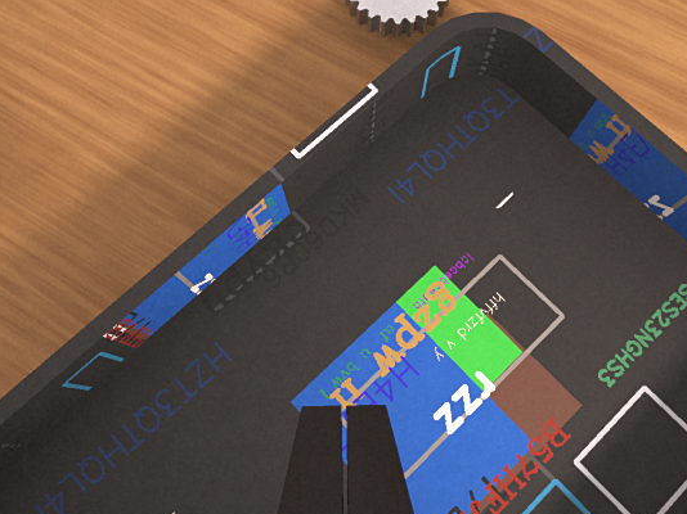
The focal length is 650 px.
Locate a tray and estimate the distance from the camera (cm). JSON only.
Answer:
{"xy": [432, 300], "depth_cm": 21.0}

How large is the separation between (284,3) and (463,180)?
0.10m

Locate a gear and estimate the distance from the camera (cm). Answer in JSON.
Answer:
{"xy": [389, 4], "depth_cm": 23.2}

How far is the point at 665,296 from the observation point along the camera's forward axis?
0.684 feet

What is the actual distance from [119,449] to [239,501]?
4.1 cm

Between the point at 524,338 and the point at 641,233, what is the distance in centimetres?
5.4

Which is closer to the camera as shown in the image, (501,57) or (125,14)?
(501,57)

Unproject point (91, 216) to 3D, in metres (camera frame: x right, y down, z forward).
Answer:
(-0.087, -0.014, 0.223)

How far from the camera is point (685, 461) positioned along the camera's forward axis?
7.69 inches

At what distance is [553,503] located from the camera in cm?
19.3

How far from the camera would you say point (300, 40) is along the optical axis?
23.9 cm

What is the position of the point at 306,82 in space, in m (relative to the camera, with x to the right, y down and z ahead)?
(-0.013, -0.064, 0.235)

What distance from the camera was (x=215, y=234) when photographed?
188 mm

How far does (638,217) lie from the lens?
21.5 cm

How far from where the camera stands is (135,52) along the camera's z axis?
0.24 meters

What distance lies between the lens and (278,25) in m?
0.24

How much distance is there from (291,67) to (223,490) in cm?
14.7
